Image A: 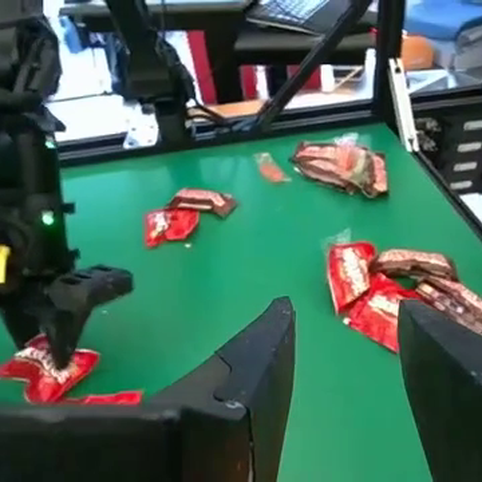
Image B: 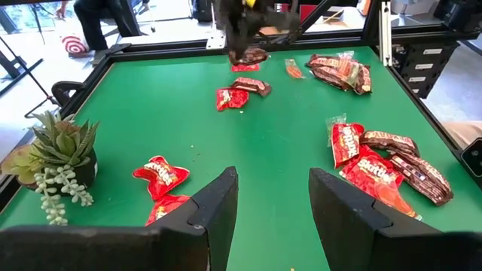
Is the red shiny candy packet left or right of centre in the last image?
left
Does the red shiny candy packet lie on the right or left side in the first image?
right
